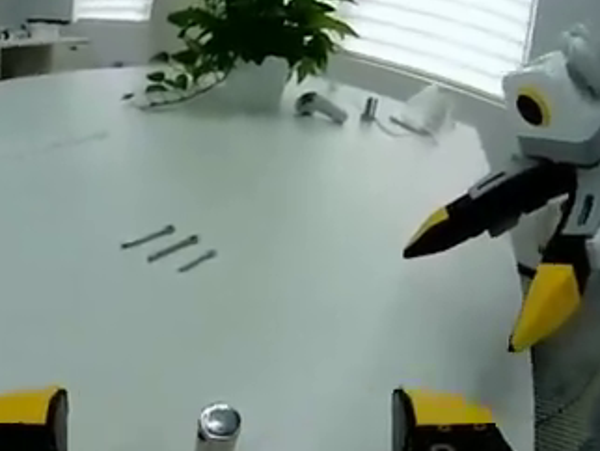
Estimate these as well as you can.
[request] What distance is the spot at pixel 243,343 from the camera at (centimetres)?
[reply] Approximately 22.8 centimetres.
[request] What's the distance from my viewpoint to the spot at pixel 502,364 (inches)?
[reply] Approximately 10.3 inches.
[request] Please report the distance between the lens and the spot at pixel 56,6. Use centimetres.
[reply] Approximately 325.6 centimetres.
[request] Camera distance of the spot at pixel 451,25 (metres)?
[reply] Approximately 2.031 metres.
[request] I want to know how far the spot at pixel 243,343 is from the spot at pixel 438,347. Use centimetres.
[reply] Approximately 14.3 centimetres.
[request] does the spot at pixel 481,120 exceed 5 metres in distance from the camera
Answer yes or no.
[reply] No.
